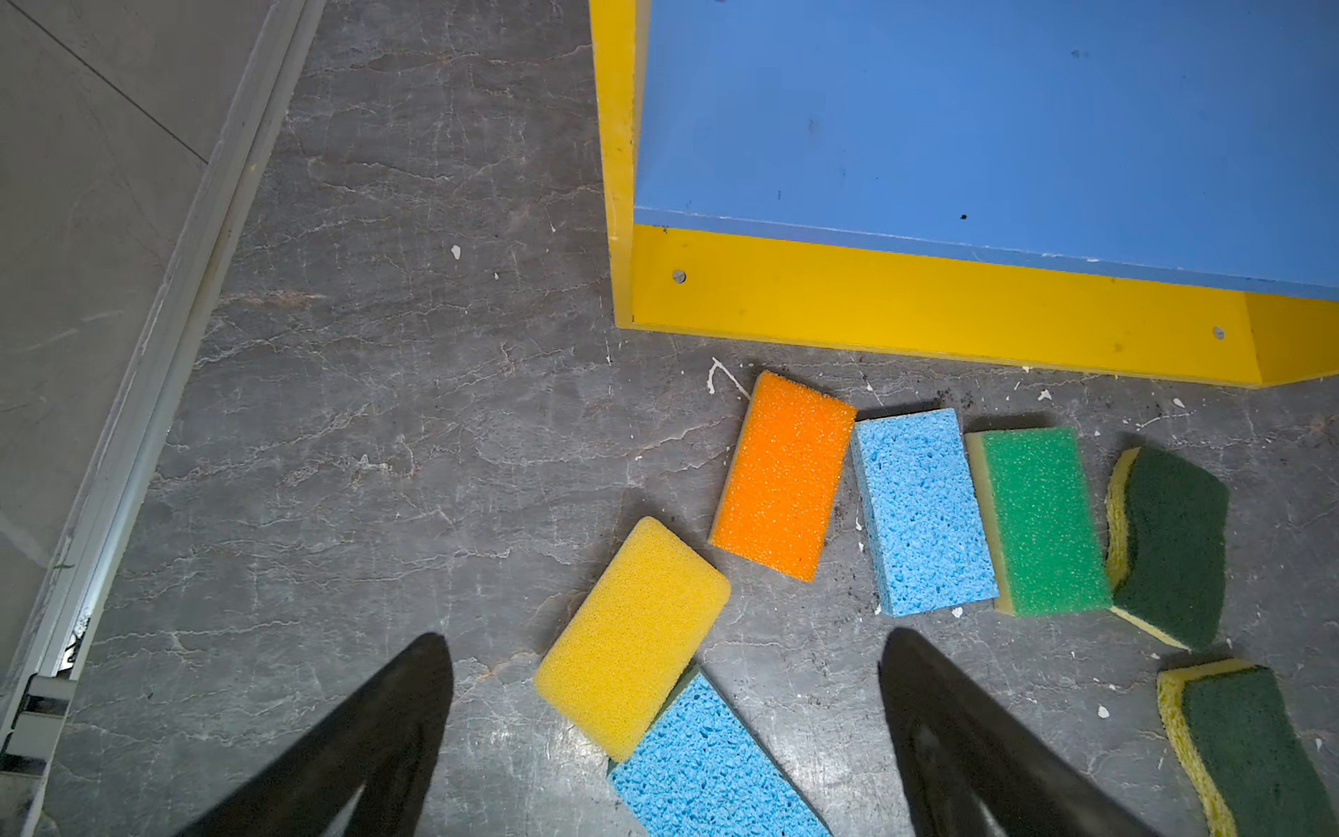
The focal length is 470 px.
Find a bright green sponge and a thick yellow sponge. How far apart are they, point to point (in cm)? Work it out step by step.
Bright green sponge: pixel (1025, 463), depth ≈ 32.2 cm
Thick yellow sponge: pixel (611, 669), depth ≈ 27.2 cm
Difference in the image plane ≈ 29.8 cm
Depth difference = 32.2 - 27.2 = 5.0 cm
Total distance = sqrt(difference in the image plane^2 + depth difference^2) = sqrt(29.8^2 + 5.0^2) = 30.2 cm
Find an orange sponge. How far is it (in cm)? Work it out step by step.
Location: (774, 513)
Edges: (760, 563), (812, 390)
Size in the image = sqrt((812 - 760)^2 + (563 - 390)^2) = 181 px
Real size ≈ 11.3 cm
Depth = focal length * real size / size in the image = 470 * 11.3 / 181 = 29.3 cm
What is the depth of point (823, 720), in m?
0.299
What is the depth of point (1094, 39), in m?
0.241
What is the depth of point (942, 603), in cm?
30.6
